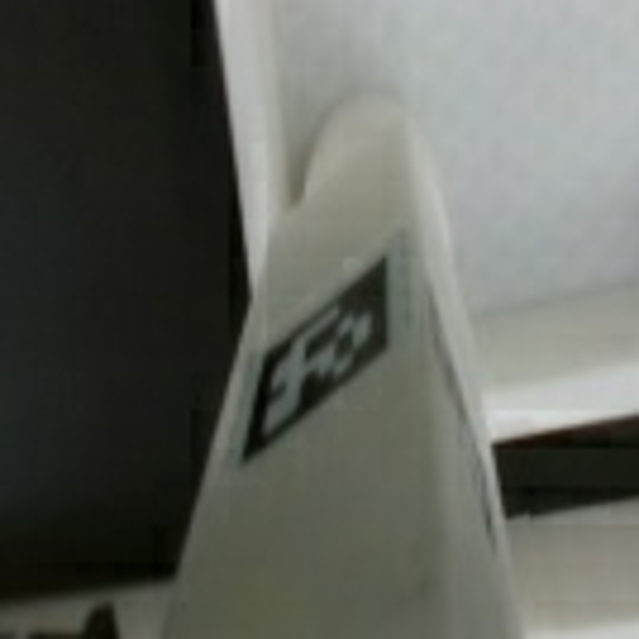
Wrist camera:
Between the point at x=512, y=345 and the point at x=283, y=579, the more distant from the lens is the point at x=512, y=345.
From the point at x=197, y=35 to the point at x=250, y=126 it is 0.034 m.
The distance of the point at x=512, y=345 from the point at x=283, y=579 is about 0.115 m.
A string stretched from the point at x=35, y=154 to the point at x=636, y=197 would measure 0.146 m.
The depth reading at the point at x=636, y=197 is 0.179 m.
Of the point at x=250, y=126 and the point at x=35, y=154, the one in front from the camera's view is the point at x=250, y=126.
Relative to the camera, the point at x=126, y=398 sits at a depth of 0.201 m.
